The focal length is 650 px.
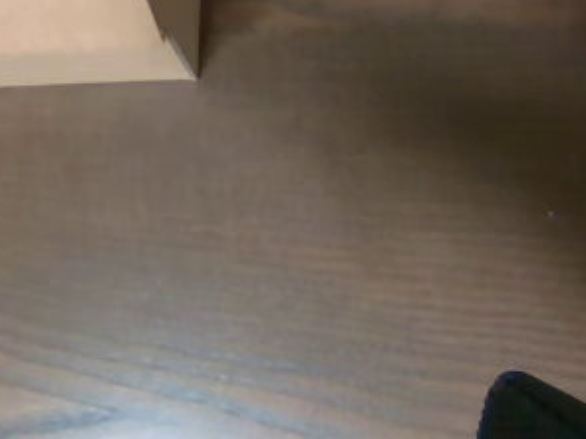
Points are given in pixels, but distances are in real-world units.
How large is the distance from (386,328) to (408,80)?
0.10 metres

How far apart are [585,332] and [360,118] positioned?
0.12 meters

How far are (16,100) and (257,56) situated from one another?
11.9cm

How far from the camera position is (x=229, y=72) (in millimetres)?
293

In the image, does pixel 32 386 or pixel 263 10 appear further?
pixel 263 10

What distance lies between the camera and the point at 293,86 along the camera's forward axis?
0.29 metres

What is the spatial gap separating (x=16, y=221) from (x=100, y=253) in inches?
1.78

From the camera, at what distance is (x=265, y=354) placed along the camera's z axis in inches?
10.79

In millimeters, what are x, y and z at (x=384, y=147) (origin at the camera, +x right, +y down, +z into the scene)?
(37, -31, 284)

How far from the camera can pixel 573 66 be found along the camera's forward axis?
0.28 metres

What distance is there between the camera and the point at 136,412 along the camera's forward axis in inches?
10.74

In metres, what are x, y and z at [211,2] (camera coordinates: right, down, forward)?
(-0.039, -0.102, 0.298)

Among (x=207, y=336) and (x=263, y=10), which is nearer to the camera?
(x=207, y=336)

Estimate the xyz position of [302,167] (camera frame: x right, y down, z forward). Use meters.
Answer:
(0.003, -0.023, 0.284)

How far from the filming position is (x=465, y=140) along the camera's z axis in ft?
0.93

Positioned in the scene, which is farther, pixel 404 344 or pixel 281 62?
pixel 281 62

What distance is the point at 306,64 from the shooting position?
0.956 feet

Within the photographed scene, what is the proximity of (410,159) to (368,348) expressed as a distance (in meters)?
0.08

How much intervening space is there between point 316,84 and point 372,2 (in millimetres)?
44

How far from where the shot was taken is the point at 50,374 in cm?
27.7

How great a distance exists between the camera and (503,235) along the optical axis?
277 mm
